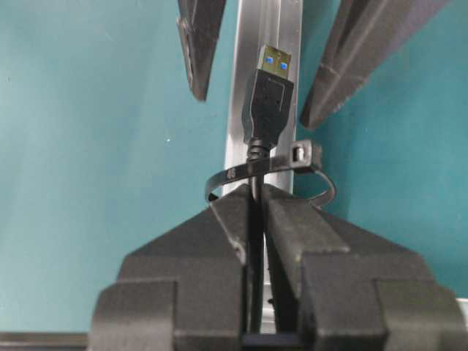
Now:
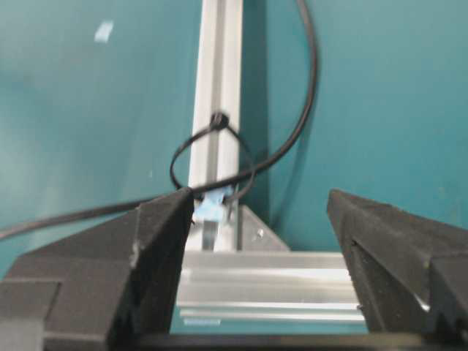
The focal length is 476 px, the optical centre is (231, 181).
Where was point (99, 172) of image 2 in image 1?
[96, 138]
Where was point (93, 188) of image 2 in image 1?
[90, 162]
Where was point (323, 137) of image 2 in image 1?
[405, 99]
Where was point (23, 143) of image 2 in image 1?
out of view
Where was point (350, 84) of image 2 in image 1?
[449, 15]
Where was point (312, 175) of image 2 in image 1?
[386, 157]
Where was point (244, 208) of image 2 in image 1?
hidden
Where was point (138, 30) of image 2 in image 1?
out of view
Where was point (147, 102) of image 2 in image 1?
[161, 30]
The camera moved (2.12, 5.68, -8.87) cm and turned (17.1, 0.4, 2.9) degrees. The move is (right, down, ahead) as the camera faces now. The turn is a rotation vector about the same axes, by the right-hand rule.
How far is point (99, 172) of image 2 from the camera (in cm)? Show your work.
In image 1: (96, 138)
Lens distortion: small
Without the rotation = (96, 138) rotated by (-17.1, -0.4, -2.9) degrees = (91, 289)
Disparity in y = 289 - 172 = 117 px
Pixels from centre = 289 - 181 = 108 px
Depth = (focal length * move down - pixels from centre * move ahead) / disparity = (476 * 5.68 - 108 * (-8.87)) / 117 = (2703.68 - (-957.96)) / 117 = 3661.64 / 117 = 31.3 cm
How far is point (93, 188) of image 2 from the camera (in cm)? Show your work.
In image 1: (90, 162)
Lens distortion: small
Without the rotation = (90, 162) rotated by (-17.1, -0.4, -2.9) degrees = (84, 315)
Disparity in y = 315 - 188 = 127 px
Pixels from centre = 315 - 181 = 134 px
Depth = (focal length * move down - pixels from centre * move ahead) / disparity = (476 * 5.68 - 134 * (-8.87)) / 127 = (2703.68 - (-1188.58)) / 127 = 3892.26 / 127 = 30.6 cm
